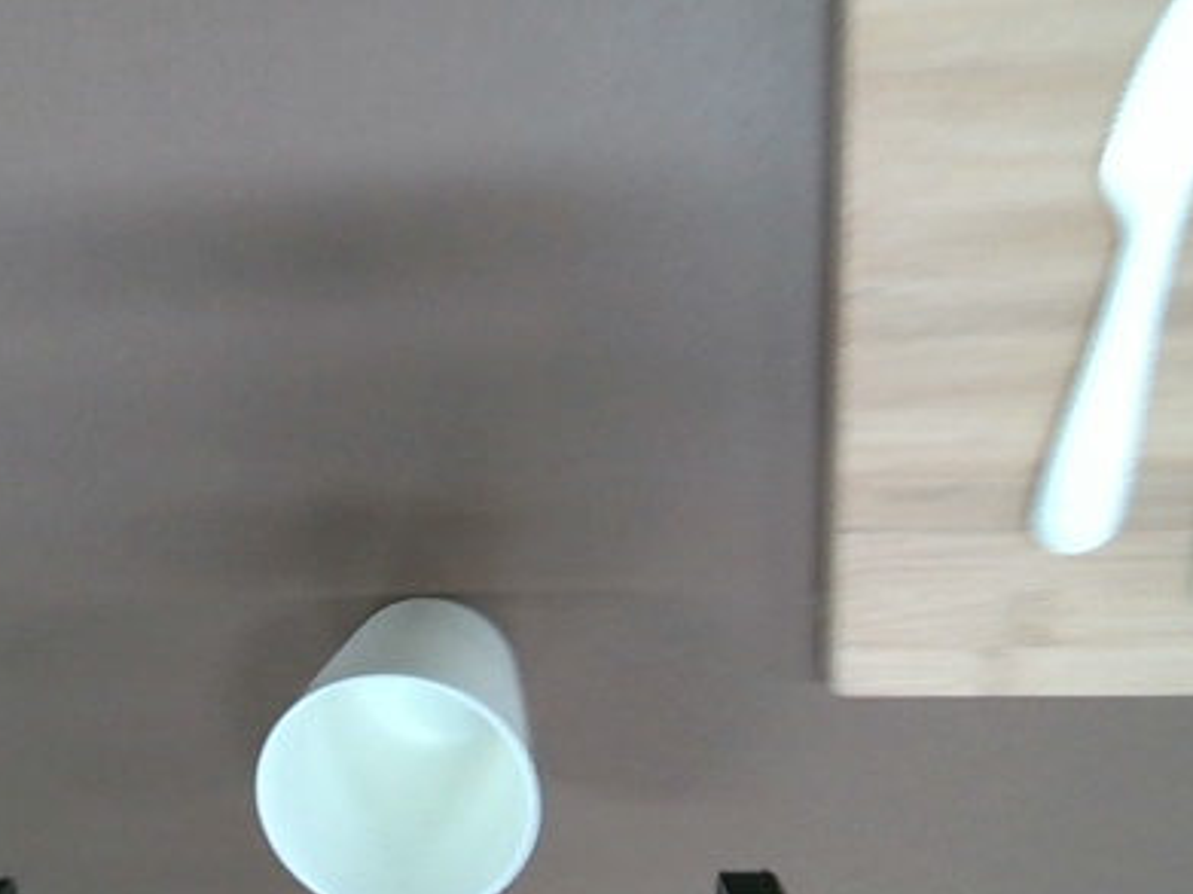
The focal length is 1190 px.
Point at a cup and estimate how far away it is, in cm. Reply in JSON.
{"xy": [395, 776], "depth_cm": 37.5}
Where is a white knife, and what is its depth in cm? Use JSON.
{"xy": [1167, 108], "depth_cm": 31.4}
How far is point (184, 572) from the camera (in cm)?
39.5
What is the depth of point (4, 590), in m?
0.403
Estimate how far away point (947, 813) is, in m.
0.387
